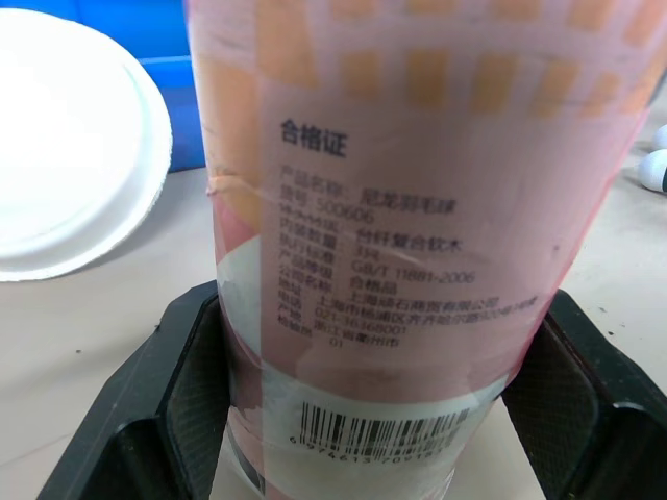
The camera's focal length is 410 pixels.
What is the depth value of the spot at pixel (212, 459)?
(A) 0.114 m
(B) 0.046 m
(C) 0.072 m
(C)
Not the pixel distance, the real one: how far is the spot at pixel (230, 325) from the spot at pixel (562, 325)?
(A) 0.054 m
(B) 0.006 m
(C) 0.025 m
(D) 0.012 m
(A)
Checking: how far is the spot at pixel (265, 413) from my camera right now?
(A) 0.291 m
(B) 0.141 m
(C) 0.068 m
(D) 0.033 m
(C)
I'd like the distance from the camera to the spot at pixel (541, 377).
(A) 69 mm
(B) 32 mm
(A)
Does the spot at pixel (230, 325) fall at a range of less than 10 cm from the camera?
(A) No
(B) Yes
(B)
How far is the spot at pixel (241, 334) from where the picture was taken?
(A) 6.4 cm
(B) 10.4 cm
(A)
